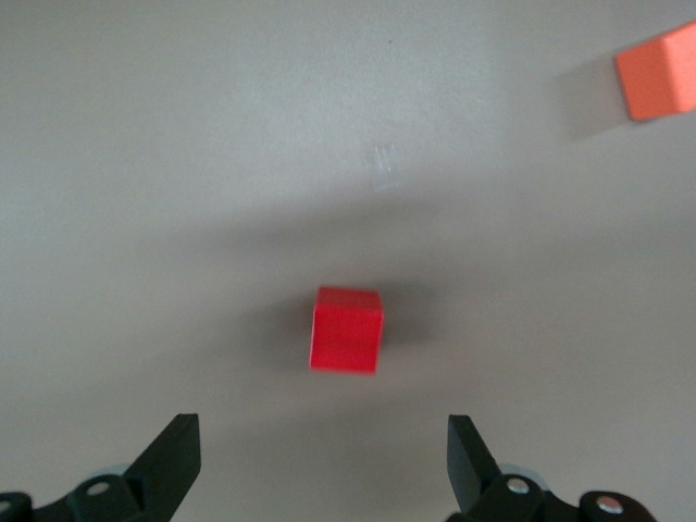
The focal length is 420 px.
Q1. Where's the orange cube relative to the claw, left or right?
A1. right

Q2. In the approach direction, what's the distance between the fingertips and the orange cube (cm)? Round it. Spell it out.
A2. thirteen centimetres

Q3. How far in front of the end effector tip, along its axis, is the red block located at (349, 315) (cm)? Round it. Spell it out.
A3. thirteen centimetres

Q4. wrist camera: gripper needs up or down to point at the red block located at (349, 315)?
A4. up

